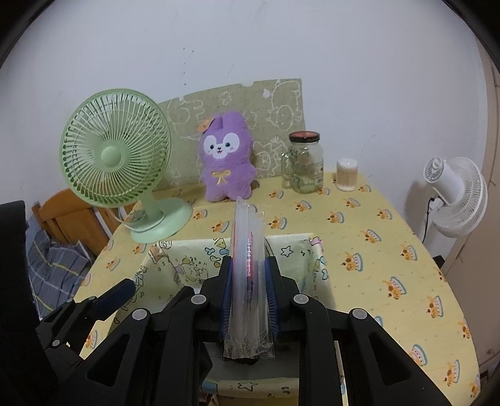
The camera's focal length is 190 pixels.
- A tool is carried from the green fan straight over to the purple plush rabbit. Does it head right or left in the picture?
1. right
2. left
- 1
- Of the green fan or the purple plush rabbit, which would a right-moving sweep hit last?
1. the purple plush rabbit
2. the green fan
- 1
